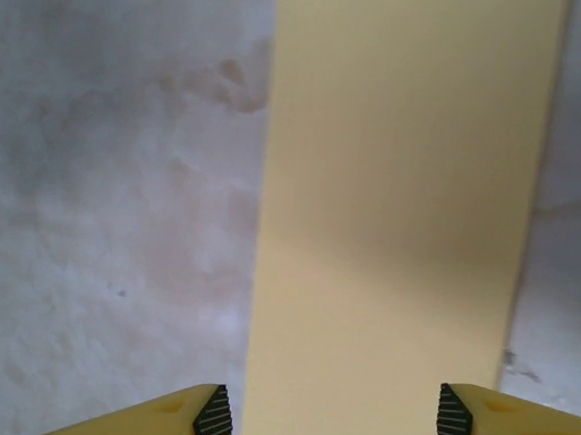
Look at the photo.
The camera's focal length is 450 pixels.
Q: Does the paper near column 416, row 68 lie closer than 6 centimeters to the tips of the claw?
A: No.
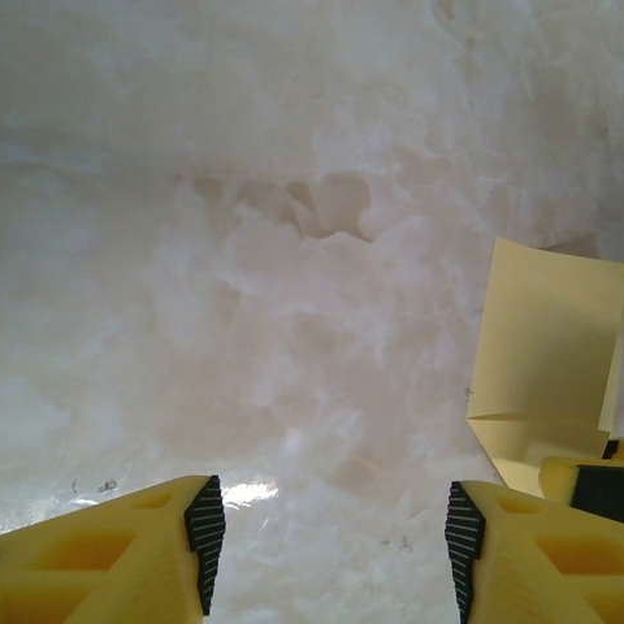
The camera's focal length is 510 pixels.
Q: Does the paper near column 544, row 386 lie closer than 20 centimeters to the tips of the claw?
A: No.
